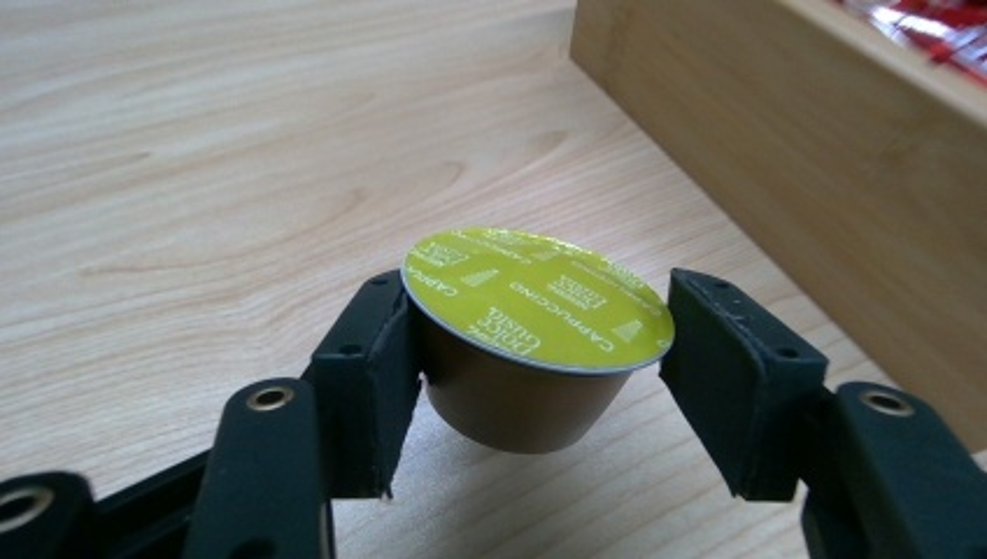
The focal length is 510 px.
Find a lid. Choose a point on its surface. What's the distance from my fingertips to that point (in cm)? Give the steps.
Where the fingertips would meet: at (536, 313), depth ≈ 11.4 cm
Lid: at (524, 294), depth ≈ 8.6 cm
Forward = object depth - fingertip depth = 8.6 - 11.4 = -2.8 cm
Right of the fingertips ≈ -0.4 cm
Down from the fingertips ≈ -0.5 cm
Total distance = √(forward² + right² + down²) = √((-2.8)² + (-0.4)² + (-0.5)²) = 2.9 cm
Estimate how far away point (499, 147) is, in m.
0.22
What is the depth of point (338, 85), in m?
0.24
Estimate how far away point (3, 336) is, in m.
0.16
